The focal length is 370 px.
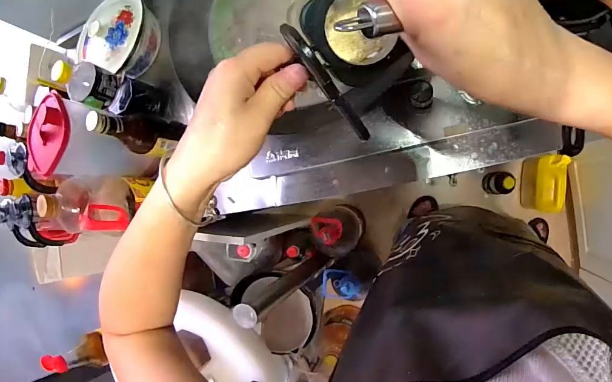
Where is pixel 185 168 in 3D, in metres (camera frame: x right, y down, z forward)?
(-0.081, -0.013, 0.239)

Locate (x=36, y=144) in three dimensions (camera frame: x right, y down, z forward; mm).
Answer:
(-428, -53, 470)

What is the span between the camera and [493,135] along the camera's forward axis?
0.535 meters

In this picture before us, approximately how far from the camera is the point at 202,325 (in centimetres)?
67.5

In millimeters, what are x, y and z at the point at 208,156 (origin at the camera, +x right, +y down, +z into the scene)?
(-64, -21, 235)

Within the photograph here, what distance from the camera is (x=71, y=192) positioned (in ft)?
1.615

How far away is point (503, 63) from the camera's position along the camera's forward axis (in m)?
0.140

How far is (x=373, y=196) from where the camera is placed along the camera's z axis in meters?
1.330

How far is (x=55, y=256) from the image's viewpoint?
753 mm

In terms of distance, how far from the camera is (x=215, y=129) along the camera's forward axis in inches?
9.15

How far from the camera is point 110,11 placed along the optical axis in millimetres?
613

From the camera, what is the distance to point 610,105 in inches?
5.50
